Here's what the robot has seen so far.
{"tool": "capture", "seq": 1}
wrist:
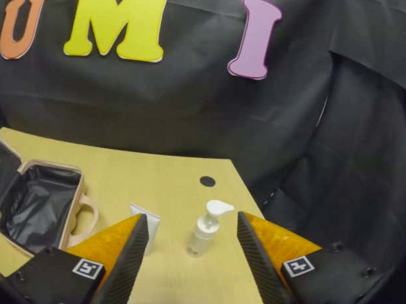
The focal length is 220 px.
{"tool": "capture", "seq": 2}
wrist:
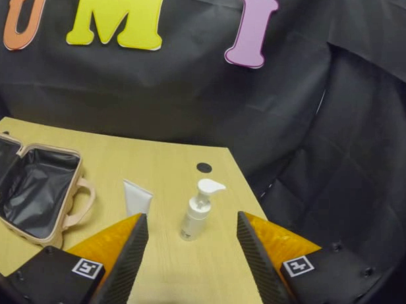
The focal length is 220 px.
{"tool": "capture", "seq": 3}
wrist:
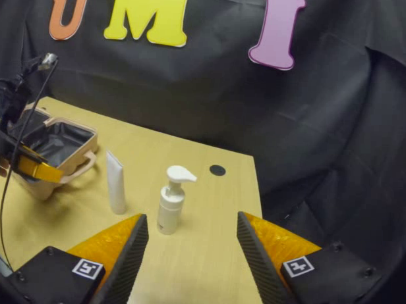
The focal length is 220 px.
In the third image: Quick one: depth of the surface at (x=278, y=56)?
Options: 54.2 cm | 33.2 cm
54.2 cm

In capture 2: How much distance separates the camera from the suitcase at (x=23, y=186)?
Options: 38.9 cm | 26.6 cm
38.9 cm

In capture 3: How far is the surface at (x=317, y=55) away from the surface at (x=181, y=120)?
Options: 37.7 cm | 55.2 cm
55.2 cm

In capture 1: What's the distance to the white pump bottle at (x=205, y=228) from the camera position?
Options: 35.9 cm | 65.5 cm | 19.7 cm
35.9 cm

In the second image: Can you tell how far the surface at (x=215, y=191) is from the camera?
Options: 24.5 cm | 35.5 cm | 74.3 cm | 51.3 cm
35.5 cm

